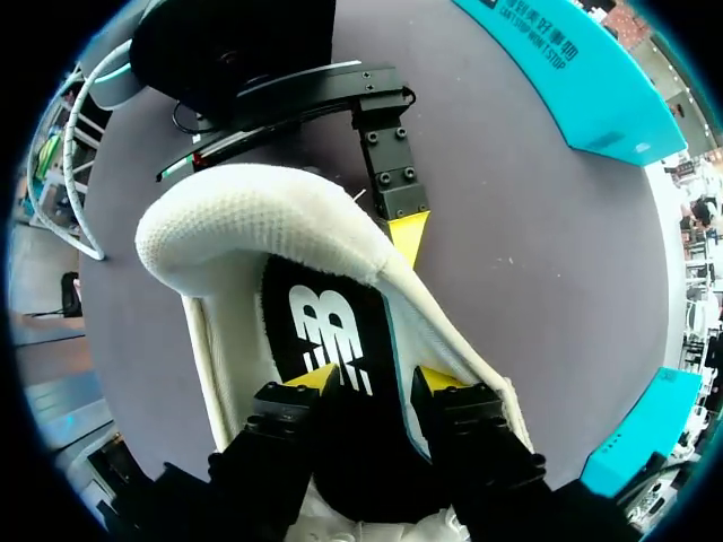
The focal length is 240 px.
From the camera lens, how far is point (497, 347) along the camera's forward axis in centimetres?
15.0

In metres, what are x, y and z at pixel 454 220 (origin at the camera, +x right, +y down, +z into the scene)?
(0.051, -0.038, 0.151)

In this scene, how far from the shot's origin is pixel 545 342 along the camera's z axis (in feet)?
0.505

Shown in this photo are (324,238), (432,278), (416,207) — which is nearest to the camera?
(324,238)

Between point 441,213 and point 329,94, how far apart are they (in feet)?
0.338

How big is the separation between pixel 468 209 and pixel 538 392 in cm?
16.4

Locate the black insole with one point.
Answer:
(328, 328)

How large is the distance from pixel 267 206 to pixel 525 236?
173mm

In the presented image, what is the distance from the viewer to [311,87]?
2.87 inches

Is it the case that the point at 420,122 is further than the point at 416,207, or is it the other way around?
the point at 420,122

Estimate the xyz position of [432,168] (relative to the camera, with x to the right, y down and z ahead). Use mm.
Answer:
(38, -76, 151)

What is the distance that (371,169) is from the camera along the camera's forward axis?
10.1 centimetres

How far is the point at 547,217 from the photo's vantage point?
0.158 metres

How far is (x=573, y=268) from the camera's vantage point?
159 mm

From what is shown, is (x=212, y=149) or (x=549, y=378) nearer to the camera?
(x=212, y=149)

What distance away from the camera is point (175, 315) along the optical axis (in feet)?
0.438

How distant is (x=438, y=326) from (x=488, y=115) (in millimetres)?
191

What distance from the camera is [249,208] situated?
0.065 m
